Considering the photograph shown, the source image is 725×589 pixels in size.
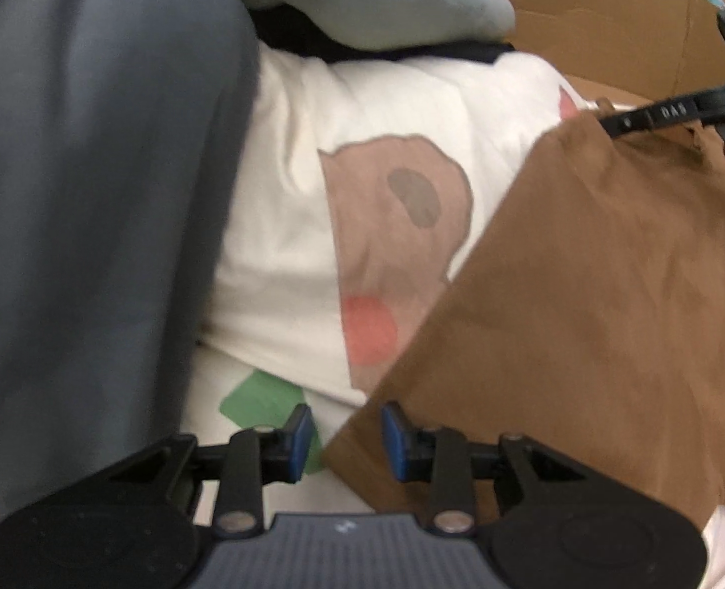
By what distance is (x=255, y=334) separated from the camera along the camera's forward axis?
0.577 ft

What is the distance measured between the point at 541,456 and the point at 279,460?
73 mm

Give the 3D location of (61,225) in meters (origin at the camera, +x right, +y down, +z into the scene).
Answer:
(-0.092, -0.023, 0.085)

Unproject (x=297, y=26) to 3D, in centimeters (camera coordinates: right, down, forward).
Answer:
(-4.3, -19.5, 21.3)

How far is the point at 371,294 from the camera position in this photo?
180mm

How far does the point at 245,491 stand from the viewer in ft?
0.226

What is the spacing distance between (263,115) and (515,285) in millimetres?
154

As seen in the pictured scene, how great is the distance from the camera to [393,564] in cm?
4.9

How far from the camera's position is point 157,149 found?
11.5cm

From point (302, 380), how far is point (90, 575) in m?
0.135

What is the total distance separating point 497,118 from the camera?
0.635 ft

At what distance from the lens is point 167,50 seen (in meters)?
0.109

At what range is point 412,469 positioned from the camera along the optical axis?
3.91 inches

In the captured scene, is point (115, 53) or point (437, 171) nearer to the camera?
point (115, 53)

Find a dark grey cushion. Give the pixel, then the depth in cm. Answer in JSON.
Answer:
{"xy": [74, 222], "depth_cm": 8.9}

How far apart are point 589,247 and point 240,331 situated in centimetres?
18.3

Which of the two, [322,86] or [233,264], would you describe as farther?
[322,86]

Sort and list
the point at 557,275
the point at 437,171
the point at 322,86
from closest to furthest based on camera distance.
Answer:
the point at 557,275 → the point at 437,171 → the point at 322,86
